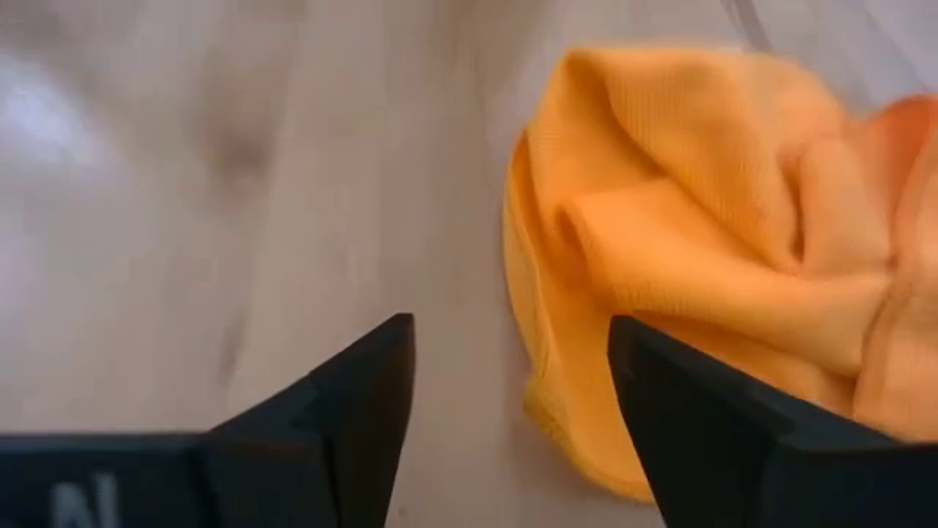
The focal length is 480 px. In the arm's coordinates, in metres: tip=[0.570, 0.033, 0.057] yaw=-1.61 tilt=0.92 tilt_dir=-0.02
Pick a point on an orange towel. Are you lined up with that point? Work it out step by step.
Orange towel: pixel (721, 210)
Where the gripper would land if lowered vertically: (507, 413)
Offset right in the image ≈ 0.082 m
Offset up in the image ≈ 0.069 m
Image right, in the arm's axes = (cos(yaw), sin(yaw)) = (cos(-1.61), sin(-1.61)) = (-0.039, -0.999)
Image up, in the arm's axes = (-sin(yaw), cos(yaw)) = (0.999, -0.039)
Move = offset right × image right + offset up × image up = 0.082 × (-0.039, -0.999) + 0.069 × (0.999, -0.039) = (0.066, -0.085) m
New position = tip + move = (0.570, 0.033) + (0.066, -0.085) = (0.636, -0.052) m
Length of the move = √(0.066² + (-0.085)²) = 0.108 m
Lined up (within 0.02 m)? 0.108 ≥ 0.02, so no
